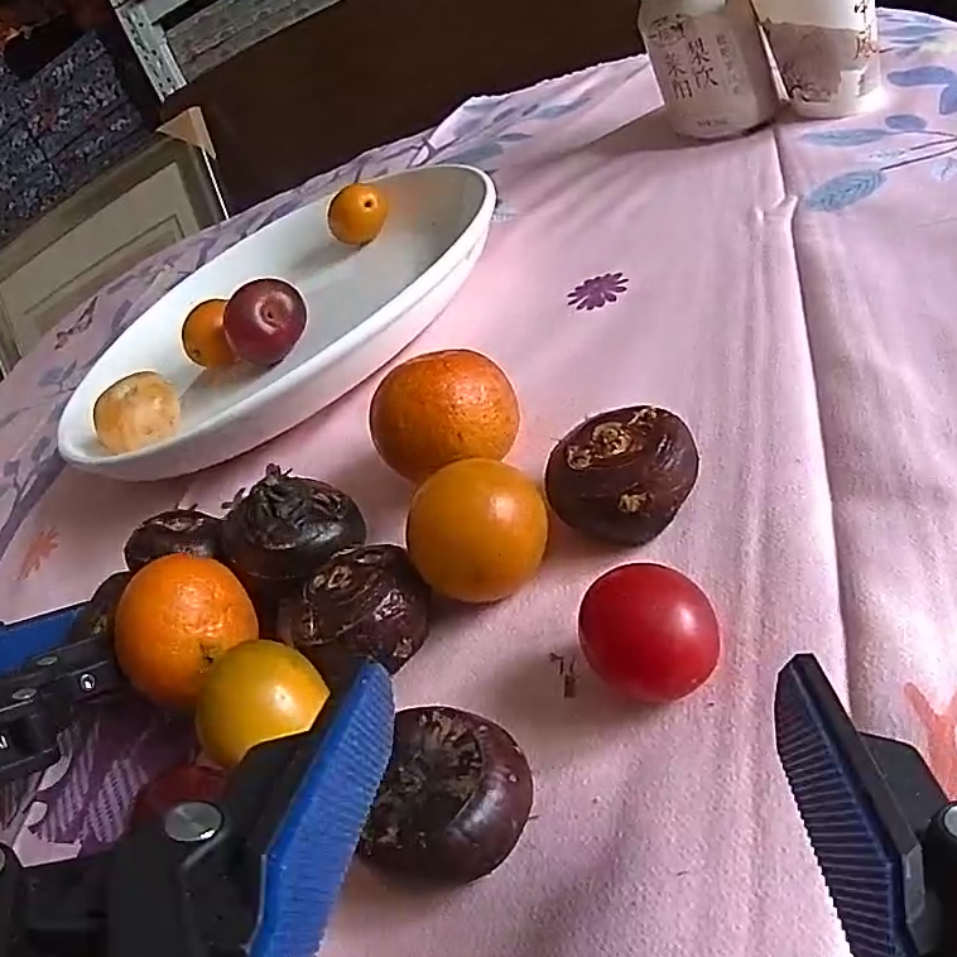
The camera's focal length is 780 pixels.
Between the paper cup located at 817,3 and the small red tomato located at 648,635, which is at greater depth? the paper cup
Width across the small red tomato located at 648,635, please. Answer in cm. approx. 2.9 centimeters
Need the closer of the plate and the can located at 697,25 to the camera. the plate
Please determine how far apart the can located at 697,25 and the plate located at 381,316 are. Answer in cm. approx. 23.2 centimeters
